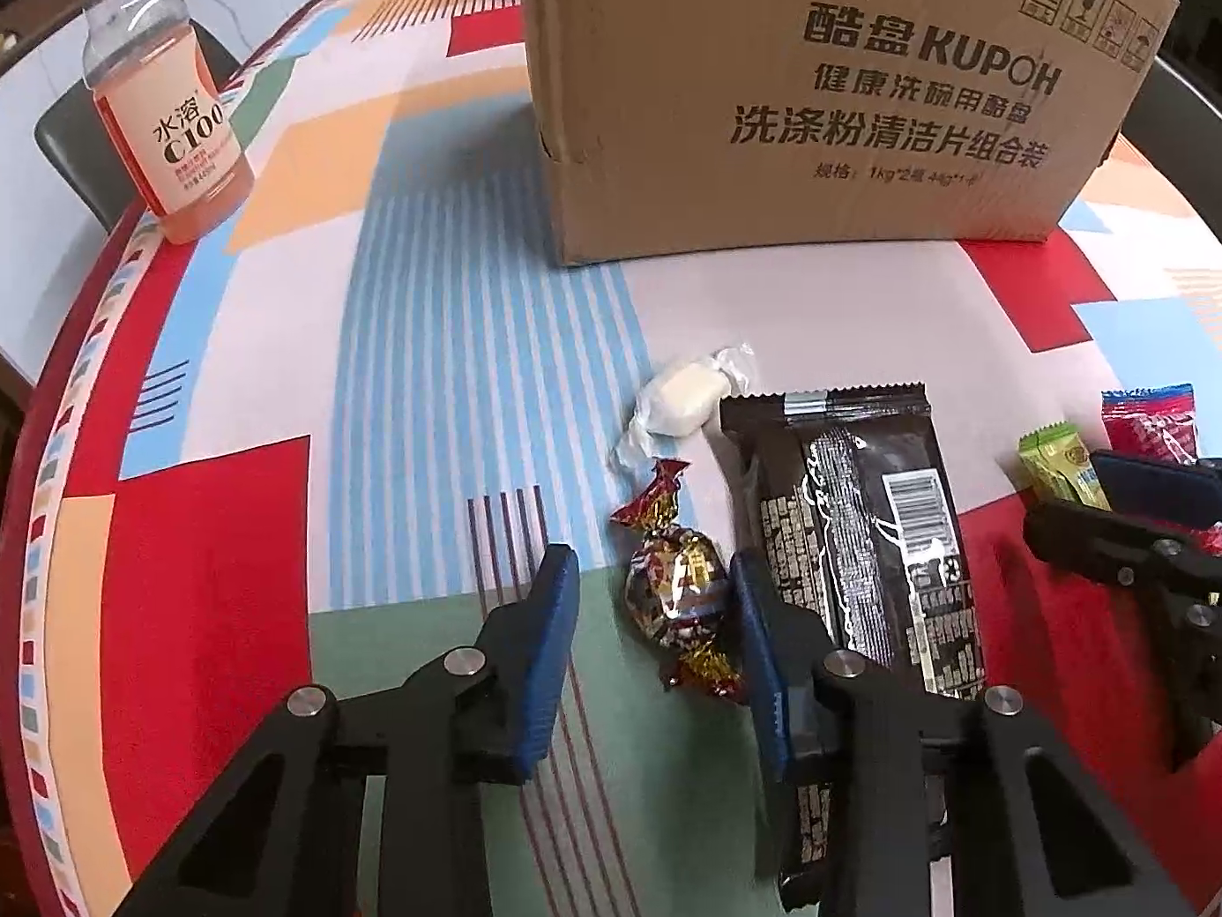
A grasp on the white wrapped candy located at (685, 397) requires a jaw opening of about 2 centimeters.
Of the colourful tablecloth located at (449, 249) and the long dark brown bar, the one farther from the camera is the colourful tablecloth.
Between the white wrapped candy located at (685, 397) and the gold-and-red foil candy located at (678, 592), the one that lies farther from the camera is the white wrapped candy.
